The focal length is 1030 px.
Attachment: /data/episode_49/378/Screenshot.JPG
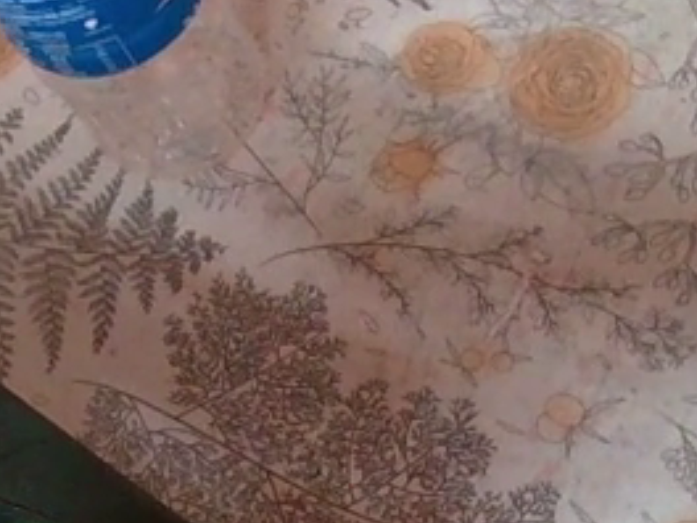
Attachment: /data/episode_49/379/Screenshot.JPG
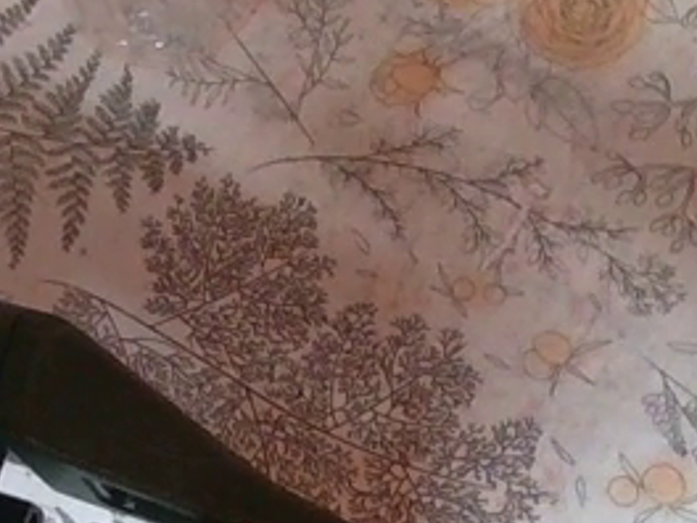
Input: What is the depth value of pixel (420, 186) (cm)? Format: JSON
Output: {"result_cm": 31.3}
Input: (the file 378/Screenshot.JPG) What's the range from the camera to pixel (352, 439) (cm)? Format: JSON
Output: {"result_cm": 30.7}
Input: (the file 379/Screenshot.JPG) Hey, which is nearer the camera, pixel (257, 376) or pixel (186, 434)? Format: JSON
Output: {"result": "pixel (186, 434)"}
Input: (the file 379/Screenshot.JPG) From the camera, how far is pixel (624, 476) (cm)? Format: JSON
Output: {"result_cm": 29.2}
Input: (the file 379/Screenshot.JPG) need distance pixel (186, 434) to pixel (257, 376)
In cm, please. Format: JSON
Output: {"result_cm": 14.7}
